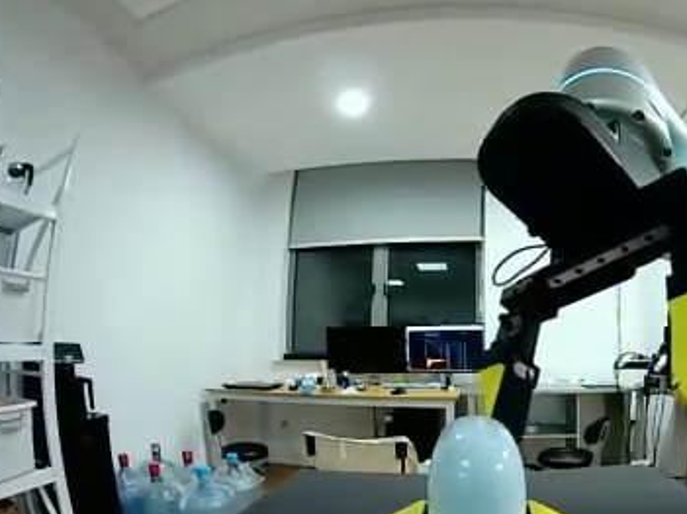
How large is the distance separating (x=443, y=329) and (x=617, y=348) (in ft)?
4.236

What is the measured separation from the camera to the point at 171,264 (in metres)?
2.461

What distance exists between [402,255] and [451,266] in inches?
15.57

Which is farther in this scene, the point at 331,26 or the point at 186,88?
the point at 186,88

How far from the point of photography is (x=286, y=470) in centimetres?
272.9

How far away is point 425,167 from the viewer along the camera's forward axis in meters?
3.256

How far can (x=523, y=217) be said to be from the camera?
209mm

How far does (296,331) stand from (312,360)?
0.339m

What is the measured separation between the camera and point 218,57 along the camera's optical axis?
2.025 m

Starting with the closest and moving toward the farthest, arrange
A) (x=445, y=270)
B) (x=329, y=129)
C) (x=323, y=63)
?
(x=323, y=63) < (x=329, y=129) < (x=445, y=270)

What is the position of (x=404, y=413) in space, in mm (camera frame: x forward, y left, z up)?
(2357, -348, -946)

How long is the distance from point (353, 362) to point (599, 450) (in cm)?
164.4

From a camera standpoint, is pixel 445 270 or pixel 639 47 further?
pixel 445 270

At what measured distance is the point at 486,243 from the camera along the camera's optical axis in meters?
2.937

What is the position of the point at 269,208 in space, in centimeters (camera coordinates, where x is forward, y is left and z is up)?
(356.2, 66.0, 43.6)

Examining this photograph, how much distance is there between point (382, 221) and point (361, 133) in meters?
0.745

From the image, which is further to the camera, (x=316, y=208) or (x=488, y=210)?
(x=316, y=208)

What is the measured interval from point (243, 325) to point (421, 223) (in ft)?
5.196

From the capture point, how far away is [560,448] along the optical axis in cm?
178.8

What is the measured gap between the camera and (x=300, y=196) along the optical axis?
355.0cm

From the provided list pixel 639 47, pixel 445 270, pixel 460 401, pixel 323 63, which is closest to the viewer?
pixel 639 47

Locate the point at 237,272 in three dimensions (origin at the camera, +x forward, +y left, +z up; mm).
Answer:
(3167, 832, -89)

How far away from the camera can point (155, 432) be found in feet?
6.828
